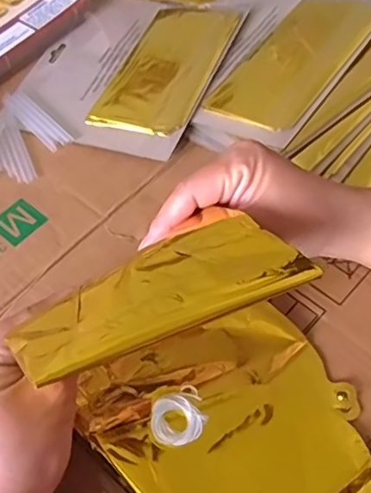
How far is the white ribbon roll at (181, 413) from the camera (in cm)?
33.1
